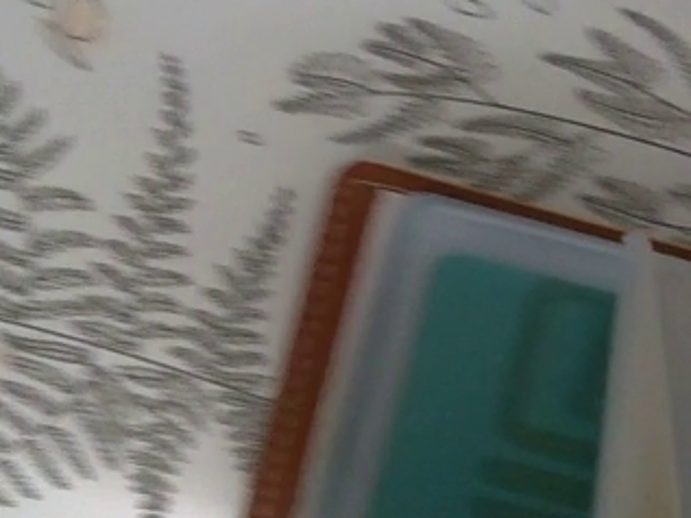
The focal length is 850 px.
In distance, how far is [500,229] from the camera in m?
0.124

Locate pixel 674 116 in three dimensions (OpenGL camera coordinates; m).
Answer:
(0.050, 0.022, -0.128)

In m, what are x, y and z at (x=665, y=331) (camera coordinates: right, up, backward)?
(0.047, -0.011, -0.123)

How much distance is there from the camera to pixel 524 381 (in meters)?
0.121

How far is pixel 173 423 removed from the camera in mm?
139

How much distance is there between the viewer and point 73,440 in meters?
0.142

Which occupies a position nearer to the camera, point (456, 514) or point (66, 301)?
point (456, 514)

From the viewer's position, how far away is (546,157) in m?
0.131

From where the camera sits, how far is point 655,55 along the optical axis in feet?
0.421

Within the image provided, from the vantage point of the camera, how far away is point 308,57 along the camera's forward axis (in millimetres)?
136

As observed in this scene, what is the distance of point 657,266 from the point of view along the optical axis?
4.87 inches

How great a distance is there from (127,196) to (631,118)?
0.080 m

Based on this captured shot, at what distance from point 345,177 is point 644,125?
46mm

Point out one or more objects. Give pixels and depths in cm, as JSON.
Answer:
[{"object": "teal credit card", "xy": [474, 495], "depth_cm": 12.1}]

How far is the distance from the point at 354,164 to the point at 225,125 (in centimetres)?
2.1

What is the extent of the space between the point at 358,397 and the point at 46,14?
79 mm
